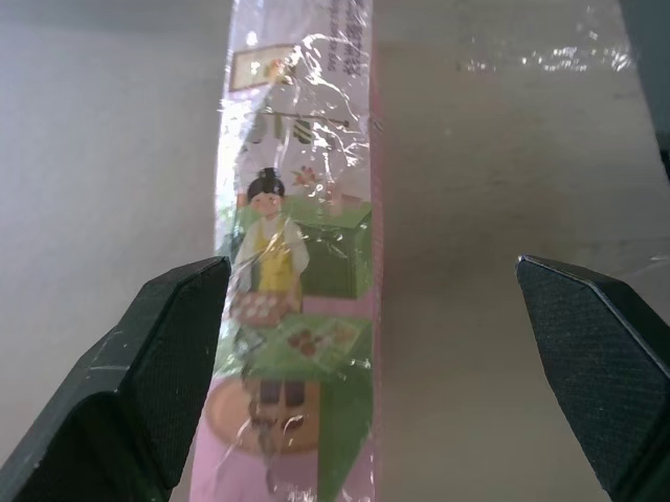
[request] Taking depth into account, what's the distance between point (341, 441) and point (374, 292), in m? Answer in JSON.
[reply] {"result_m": 0.046}
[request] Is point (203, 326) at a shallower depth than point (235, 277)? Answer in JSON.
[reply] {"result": true}
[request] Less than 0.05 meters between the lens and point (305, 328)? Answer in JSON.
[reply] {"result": false}
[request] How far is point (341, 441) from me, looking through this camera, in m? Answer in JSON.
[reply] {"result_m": 0.120}
